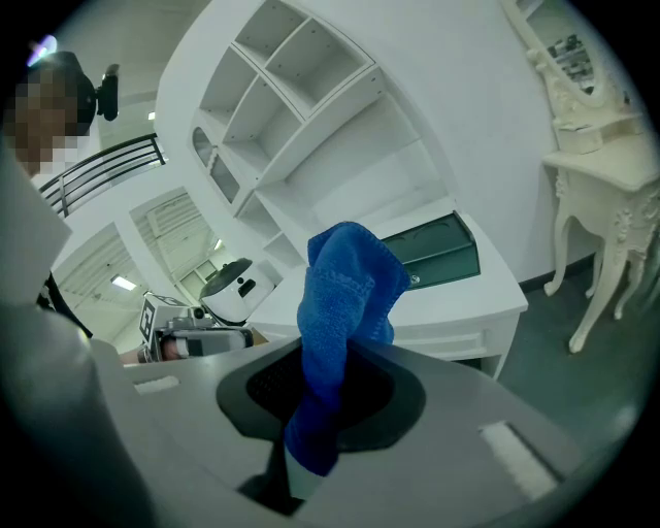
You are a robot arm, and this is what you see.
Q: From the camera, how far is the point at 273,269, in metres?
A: Approximately 1.338 metres.
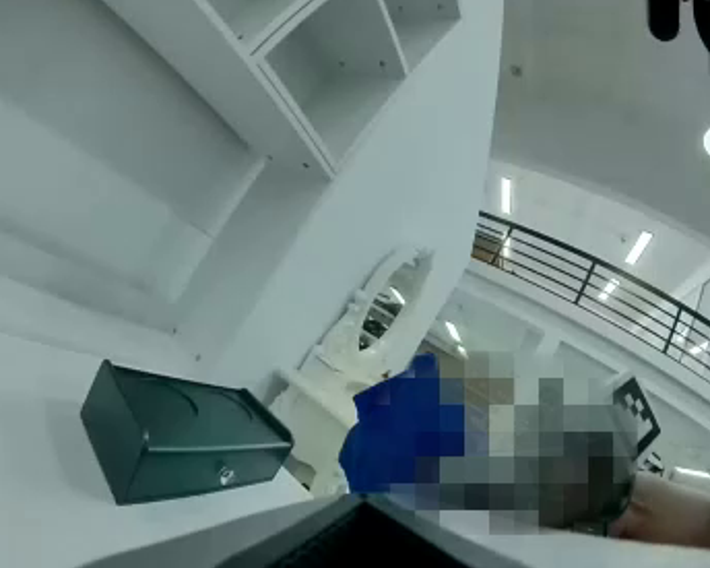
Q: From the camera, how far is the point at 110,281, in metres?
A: Approximately 0.570 metres.
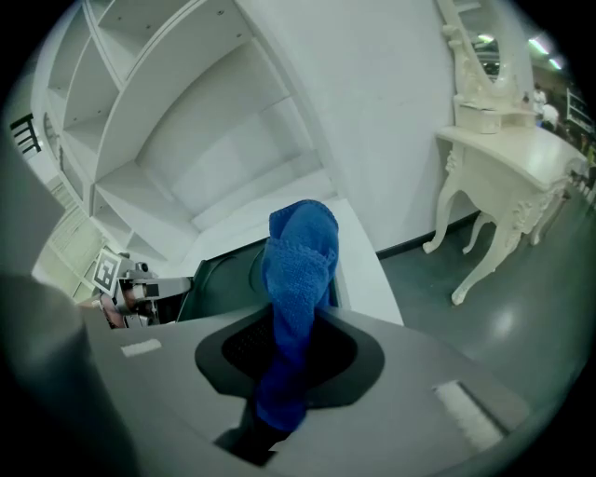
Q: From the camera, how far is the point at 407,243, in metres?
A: Approximately 0.800 metres.
